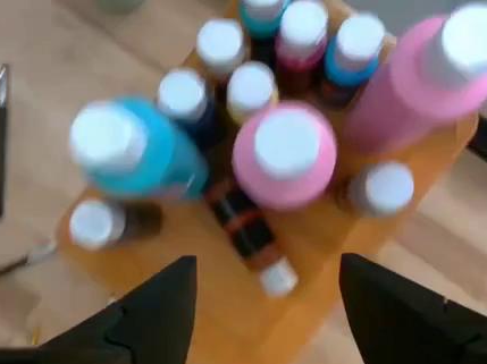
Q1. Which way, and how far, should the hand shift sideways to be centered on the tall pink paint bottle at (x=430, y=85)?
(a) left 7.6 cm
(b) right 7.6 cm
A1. b

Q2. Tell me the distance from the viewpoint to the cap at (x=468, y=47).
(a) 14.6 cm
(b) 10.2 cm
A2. a

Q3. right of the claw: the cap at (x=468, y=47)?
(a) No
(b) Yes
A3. b

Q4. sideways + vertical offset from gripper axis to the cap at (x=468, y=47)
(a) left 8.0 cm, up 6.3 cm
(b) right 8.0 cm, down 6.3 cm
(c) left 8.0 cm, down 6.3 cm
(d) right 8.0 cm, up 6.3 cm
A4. d

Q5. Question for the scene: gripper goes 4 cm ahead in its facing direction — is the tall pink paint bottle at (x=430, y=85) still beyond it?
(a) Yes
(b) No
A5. a

